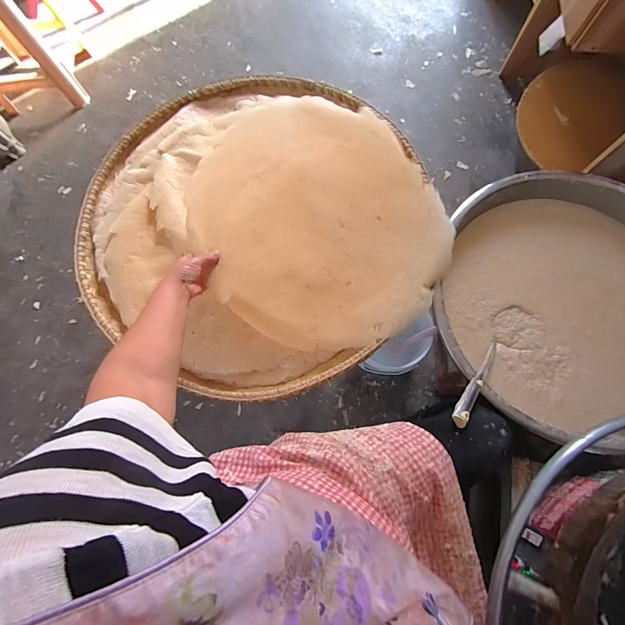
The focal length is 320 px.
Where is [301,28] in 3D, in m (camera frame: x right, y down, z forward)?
(-0.050, -1.303, 1.475)

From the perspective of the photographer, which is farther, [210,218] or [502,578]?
[210,218]

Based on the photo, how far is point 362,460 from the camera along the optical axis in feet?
1.640

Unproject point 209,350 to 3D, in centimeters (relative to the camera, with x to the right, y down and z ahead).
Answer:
(-20.7, 7.7, 64.5)

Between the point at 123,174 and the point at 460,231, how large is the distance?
0.820 m

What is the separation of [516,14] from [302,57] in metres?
1.036

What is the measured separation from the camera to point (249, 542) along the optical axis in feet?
0.591

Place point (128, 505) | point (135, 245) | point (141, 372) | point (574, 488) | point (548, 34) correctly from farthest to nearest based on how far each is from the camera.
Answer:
point (548, 34) → point (135, 245) → point (574, 488) → point (141, 372) → point (128, 505)

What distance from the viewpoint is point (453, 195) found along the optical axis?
1.253 meters

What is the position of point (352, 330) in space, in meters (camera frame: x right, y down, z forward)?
(0.080, 0.036, 0.639)

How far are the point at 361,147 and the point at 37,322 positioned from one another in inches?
48.87

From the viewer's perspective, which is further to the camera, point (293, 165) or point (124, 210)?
point (124, 210)

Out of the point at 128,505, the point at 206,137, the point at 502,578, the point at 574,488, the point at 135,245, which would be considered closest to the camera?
the point at 128,505

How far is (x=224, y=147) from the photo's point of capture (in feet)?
2.135

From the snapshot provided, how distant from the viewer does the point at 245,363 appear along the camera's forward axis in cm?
64.3

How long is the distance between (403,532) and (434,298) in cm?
43.4

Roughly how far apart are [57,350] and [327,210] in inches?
41.86

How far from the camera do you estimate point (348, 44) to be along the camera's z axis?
1455 millimetres

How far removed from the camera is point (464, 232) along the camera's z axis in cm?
79.0

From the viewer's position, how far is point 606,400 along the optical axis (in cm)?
67.7

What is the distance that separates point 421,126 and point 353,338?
112.5 centimetres

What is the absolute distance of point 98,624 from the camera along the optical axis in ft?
0.440
